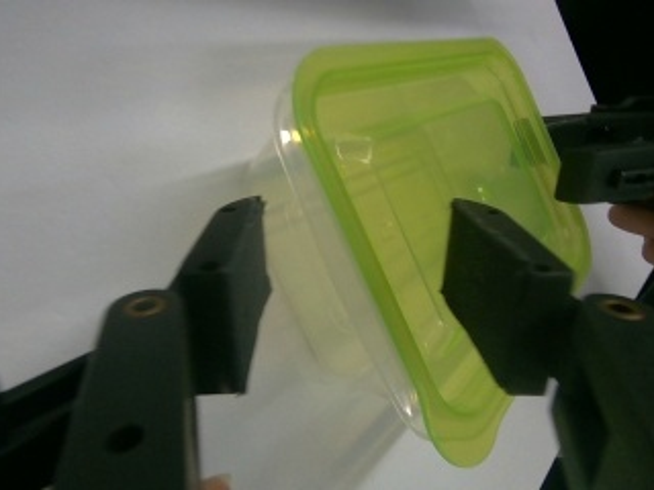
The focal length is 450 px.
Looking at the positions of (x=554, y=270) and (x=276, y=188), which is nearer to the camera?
(x=554, y=270)

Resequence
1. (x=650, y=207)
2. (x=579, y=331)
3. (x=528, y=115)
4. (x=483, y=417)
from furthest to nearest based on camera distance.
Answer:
(x=650, y=207), (x=528, y=115), (x=483, y=417), (x=579, y=331)

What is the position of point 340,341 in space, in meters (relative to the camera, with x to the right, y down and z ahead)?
(0.005, 0.035, 0.159)

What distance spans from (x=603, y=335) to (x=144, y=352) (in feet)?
0.224

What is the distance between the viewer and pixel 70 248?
0.110 meters

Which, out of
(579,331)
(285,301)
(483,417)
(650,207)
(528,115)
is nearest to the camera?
(579,331)

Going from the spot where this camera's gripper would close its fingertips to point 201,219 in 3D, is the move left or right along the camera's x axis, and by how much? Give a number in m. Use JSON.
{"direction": "left", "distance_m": 0.043}

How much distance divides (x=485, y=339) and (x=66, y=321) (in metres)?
0.097

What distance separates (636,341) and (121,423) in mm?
72

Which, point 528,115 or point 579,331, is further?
point 528,115

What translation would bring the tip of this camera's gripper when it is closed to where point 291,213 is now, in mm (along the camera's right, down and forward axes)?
(-18, -7, 52)

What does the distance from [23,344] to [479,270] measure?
0.336ft

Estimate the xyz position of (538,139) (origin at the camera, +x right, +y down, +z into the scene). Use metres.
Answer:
(0.096, -0.048, 0.201)

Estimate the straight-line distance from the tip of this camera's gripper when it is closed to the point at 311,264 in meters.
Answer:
0.055

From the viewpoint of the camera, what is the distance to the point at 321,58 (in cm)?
11.5

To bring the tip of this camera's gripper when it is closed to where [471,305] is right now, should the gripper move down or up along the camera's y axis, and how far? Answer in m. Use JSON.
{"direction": "down", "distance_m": 0.018}

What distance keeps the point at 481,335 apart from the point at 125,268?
0.298ft

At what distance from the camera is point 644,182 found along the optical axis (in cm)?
18.6

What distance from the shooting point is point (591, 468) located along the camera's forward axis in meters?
0.065

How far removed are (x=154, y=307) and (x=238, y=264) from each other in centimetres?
1.6

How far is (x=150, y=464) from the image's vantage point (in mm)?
45

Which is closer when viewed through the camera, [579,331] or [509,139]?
[579,331]

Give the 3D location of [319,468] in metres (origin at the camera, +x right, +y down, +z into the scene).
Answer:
(-0.002, 0.071, 0.141)

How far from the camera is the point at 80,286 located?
110 mm

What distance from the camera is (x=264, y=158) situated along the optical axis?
0.159 m

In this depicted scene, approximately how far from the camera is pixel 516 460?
0.213 metres

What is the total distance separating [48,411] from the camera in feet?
0.210
